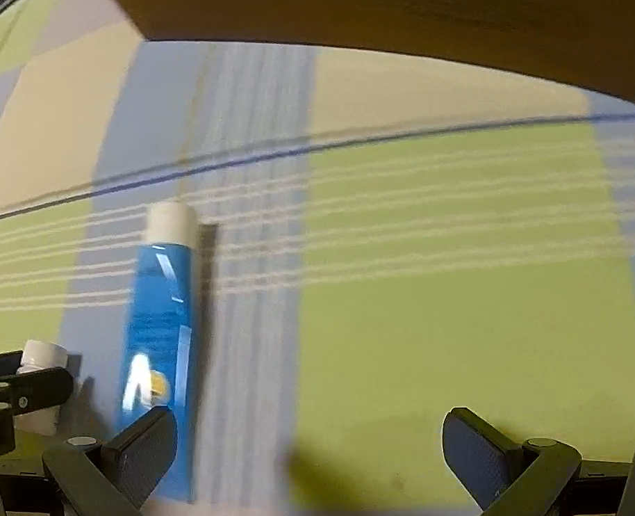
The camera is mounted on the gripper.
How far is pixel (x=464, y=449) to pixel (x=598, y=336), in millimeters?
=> 111
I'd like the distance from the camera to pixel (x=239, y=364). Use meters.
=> 0.232
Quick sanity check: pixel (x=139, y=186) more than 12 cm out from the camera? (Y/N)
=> Y
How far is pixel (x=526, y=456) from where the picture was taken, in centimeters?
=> 9.3
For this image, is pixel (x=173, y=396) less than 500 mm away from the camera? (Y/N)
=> Y
